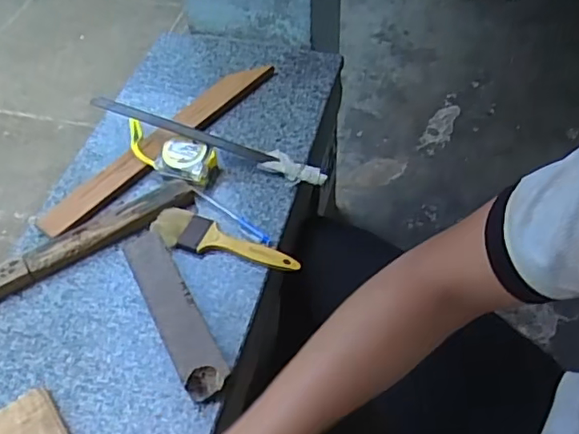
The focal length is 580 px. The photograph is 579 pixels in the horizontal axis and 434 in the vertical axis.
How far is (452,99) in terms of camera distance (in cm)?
170.3

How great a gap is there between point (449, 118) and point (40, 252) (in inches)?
50.38

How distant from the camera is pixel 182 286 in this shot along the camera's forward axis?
1.957ft

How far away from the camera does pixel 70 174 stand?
0.757 metres

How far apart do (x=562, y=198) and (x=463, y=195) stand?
45.67 inches

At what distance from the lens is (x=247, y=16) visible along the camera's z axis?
2.928 feet

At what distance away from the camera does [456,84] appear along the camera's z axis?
1789 millimetres

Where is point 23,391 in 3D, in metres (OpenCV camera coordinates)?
(-0.261, 0.171, 0.577)

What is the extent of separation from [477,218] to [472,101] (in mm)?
1345

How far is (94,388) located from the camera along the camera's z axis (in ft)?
1.891

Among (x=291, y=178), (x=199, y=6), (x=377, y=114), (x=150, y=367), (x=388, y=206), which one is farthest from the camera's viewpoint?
(x=377, y=114)

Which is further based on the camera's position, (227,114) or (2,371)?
(227,114)

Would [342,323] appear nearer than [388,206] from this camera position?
Yes

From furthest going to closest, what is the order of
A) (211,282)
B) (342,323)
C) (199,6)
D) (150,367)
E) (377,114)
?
(377,114) > (199,6) > (211,282) > (150,367) > (342,323)

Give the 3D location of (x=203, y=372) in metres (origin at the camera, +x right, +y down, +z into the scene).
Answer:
(-0.080, 0.145, 0.540)

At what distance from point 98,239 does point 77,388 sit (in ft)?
0.558

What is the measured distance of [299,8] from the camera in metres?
0.853

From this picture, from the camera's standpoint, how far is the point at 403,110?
1.761 meters

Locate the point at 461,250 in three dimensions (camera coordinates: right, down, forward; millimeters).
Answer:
(136, 26, 451)

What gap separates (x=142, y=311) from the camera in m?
0.622

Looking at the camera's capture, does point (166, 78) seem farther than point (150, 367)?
Yes

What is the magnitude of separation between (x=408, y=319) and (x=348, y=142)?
1234mm

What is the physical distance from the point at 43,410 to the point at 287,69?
55.7cm
